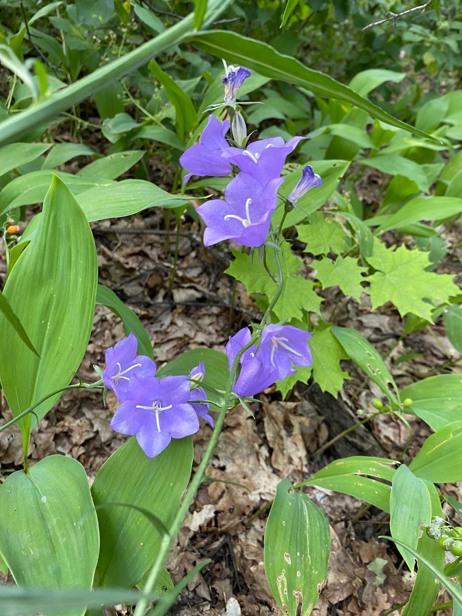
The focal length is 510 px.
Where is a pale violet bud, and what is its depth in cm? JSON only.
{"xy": [305, 184], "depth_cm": 25.8}
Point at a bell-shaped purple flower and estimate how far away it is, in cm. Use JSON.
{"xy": [156, 412], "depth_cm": 23.9}
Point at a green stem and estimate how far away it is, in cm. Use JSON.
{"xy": [175, 254], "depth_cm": 42.7}
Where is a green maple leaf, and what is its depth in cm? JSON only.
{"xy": [267, 286], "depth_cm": 34.7}
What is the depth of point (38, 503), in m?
0.231
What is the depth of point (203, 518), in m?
0.341
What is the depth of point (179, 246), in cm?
50.1
